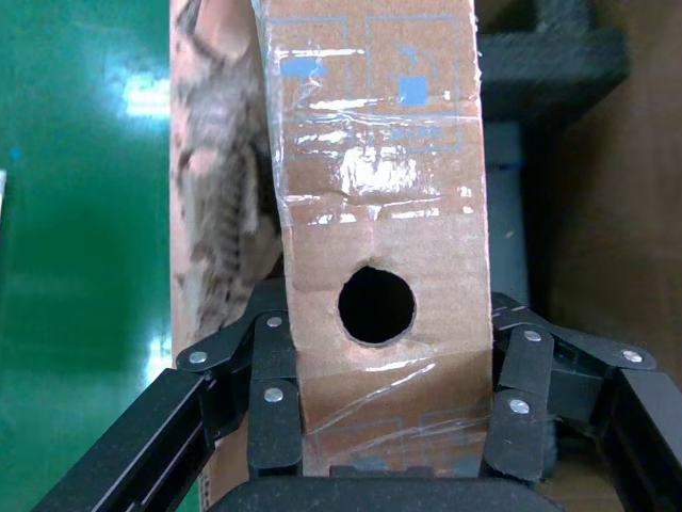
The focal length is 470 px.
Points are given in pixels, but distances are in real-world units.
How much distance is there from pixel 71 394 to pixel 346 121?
16.66 inches

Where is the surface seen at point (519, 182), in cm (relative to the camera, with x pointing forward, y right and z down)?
(43.9, 16.7, -6.9)

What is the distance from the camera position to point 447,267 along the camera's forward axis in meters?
0.12

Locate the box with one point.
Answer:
[380,268]

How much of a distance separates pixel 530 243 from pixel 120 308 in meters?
0.38

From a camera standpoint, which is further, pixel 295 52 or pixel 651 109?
pixel 651 109

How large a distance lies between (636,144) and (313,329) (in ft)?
1.05

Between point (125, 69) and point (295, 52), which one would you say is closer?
point (295, 52)

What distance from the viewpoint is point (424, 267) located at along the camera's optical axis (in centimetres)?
11.6

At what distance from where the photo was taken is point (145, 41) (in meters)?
0.41

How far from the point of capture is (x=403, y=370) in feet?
0.39

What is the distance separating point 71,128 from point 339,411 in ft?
1.34

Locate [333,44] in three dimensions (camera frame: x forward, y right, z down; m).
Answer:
(0.111, -0.002, -0.050)

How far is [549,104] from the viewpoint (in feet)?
1.22

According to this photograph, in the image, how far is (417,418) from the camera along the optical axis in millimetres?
119

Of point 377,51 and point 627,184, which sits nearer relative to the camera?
point 377,51

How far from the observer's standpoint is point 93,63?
0.41 meters

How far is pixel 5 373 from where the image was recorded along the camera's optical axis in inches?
16.40
